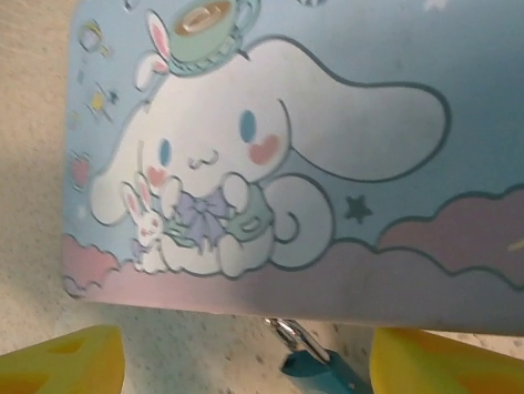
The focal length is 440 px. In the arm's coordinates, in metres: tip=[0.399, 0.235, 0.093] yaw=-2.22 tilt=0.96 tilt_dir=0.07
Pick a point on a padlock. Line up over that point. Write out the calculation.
Padlock: at (318, 370)
Going straight down, the gripper lands at: (268, 342)
Error right in the picture ≈ -0.017 m, ignoring height (the point only appears right of the landing spot because of the viewpoint)
Error up in the picture ≈ -0.015 m
Picture right, in the arm's axes = (cos(yaw), sin(yaw)) = (cos(-2.22), sin(-2.22)) = (-0.605, -0.797)
Picture up, in the arm's axes = (-sin(yaw), cos(yaw)) = (0.797, -0.605)
Move = error right * picture right + error up * picture up = -0.017 * (-0.605, -0.797) + (-0.015) * (0.797, -0.605) = (-0.002, 0.023) m
Goal = tip + move = (0.399, 0.235) + (-0.002, 0.023) = (0.397, 0.258) m
Distance to move = sqrt((-0.002)^2 + 0.023^2) = 0.023 m
Lined up before the move (within 0.02 m)? 0.023 >= 0.02, so no
